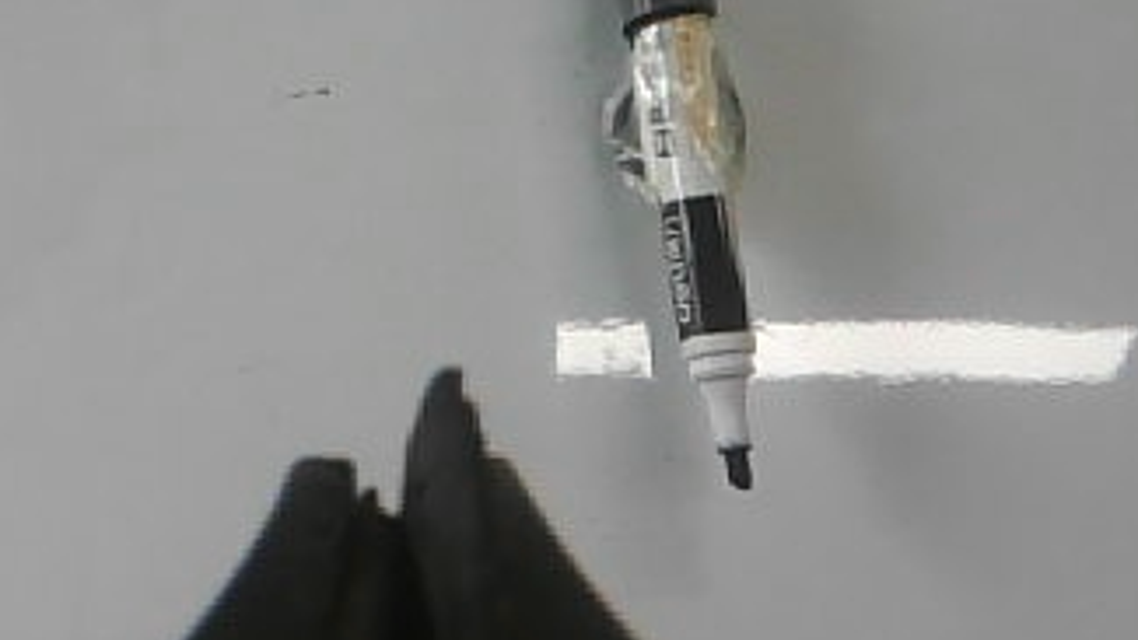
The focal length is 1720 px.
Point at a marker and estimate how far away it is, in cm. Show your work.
Position in the image: (681, 92)
Endpoints: (643, 170), (740, 158)
Size in the image = √((740 - 643)² + (170 - 158)²) = 98 px
Real size ≈ 2.0 cm
Depth = focal length · real size / size in the image = 1720 · 2.0 / 98 = 35.1 cm
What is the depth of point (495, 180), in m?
0.375
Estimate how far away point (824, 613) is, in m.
0.358
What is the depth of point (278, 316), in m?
0.370
